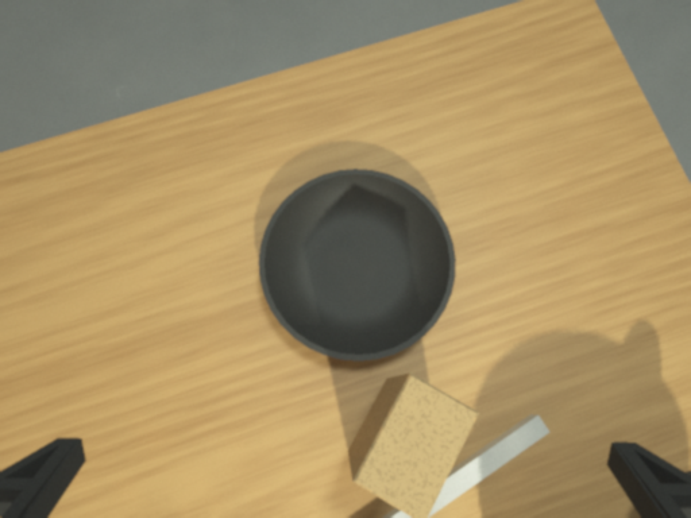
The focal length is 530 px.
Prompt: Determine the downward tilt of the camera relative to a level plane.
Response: Around 76°

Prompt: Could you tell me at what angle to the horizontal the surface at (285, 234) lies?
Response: Around 45°

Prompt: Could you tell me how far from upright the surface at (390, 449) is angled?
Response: Around 90°

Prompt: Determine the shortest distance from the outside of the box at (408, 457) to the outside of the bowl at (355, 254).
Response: Around 1.0 cm

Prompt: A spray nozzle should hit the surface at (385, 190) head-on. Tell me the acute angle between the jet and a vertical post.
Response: Around 49°

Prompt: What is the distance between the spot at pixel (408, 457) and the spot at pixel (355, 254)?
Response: Around 13.1 cm

